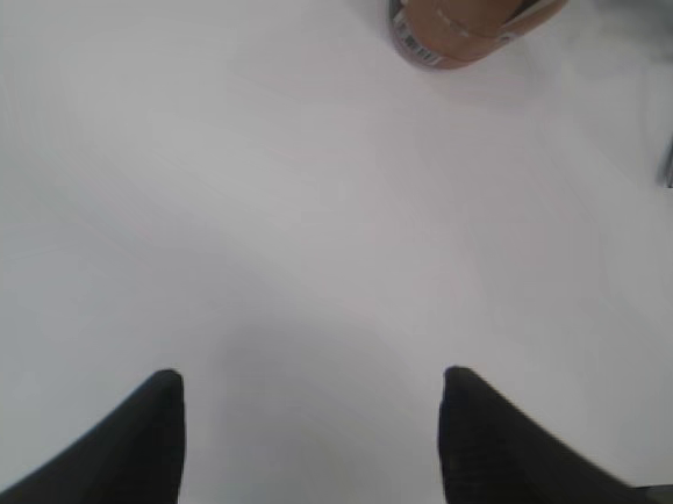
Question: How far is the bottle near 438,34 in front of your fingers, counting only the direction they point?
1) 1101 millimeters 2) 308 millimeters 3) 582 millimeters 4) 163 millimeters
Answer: 4) 163 millimeters

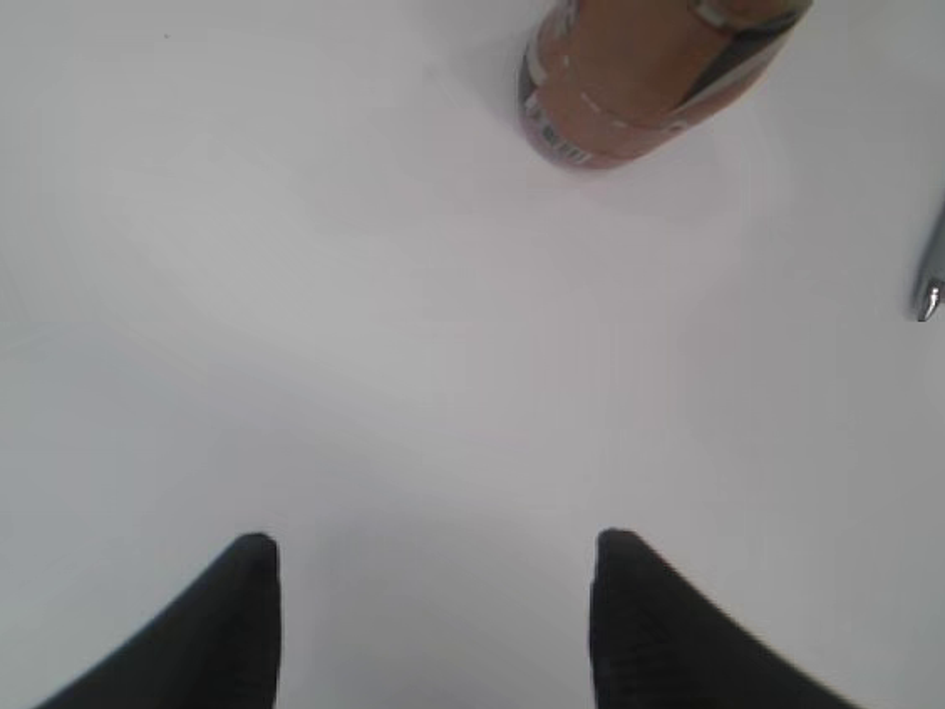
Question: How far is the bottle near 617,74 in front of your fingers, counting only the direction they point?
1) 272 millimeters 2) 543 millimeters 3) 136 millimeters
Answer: 3) 136 millimeters

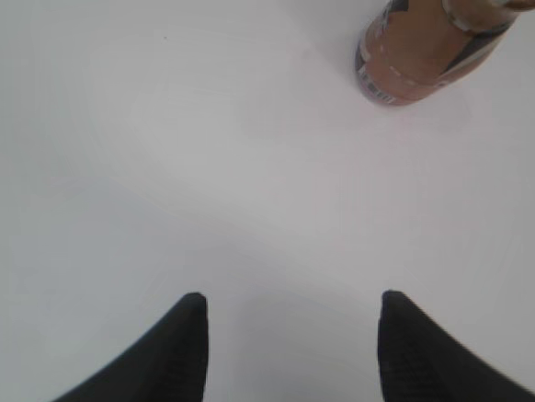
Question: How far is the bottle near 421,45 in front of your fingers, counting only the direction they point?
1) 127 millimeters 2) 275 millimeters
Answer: 1) 127 millimeters

